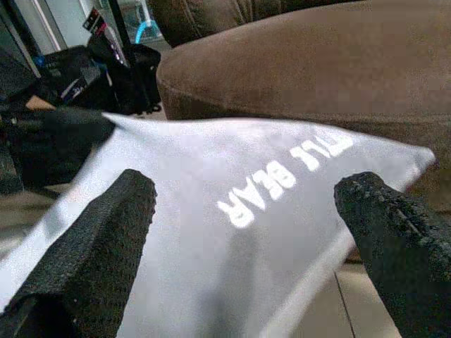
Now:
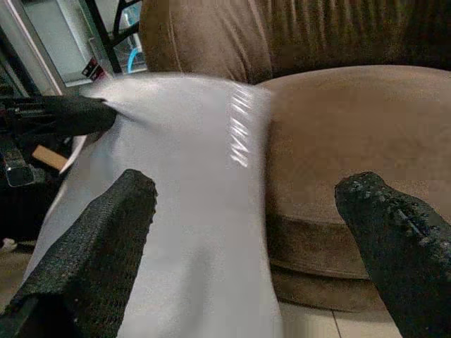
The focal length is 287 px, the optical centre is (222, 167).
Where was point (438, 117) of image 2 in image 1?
out of view
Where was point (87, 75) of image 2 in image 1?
[88, 29]
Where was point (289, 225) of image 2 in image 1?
hidden
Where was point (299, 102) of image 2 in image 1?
[308, 15]
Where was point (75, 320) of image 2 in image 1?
on the gripper
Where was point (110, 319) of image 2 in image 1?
on the gripper
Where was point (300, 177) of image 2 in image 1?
[304, 69]
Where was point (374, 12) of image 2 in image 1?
out of view
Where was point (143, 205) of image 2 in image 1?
on the gripper
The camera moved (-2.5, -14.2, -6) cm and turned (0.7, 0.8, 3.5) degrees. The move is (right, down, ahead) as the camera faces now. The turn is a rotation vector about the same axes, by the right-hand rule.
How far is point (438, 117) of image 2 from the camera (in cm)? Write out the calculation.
In image 1: out of view, so can't triangulate
Depth ≈ 44.7 cm
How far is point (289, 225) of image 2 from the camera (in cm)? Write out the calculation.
In image 1: hidden, so can't triangulate
Depth ≈ 43.4 cm
